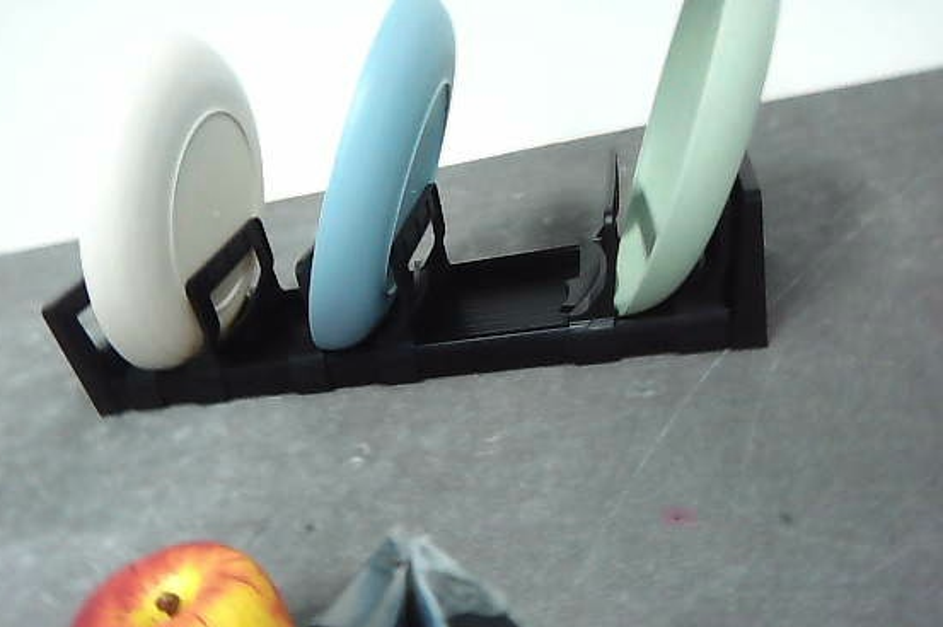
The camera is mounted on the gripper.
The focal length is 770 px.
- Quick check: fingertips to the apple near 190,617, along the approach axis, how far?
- ~7.5 centimetres
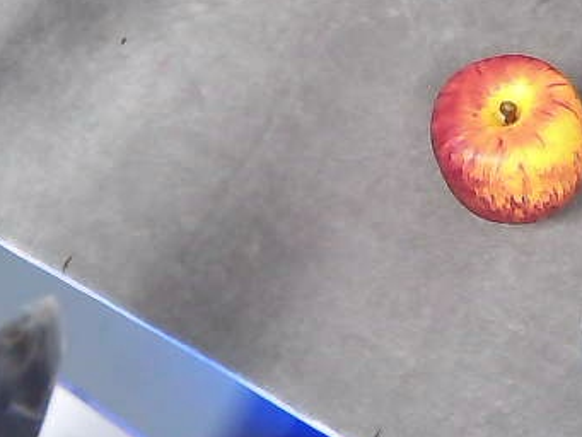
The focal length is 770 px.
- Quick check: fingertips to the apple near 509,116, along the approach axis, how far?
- ~20.6 centimetres
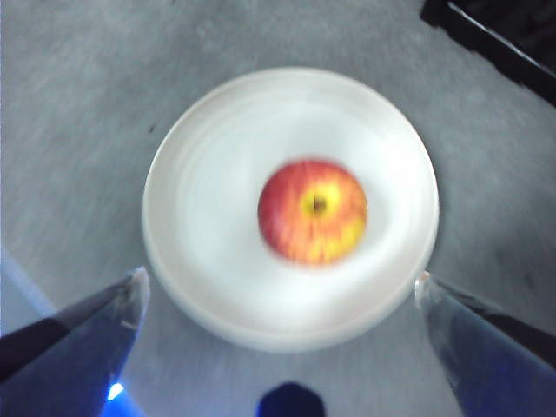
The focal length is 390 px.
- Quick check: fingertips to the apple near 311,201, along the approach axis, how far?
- ~9.3 centimetres
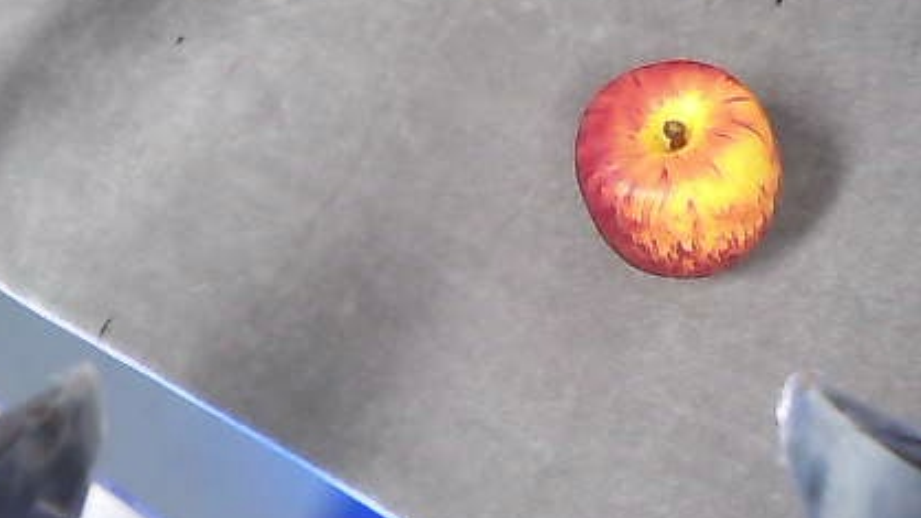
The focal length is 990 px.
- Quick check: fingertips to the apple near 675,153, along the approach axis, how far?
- ~20.0 centimetres
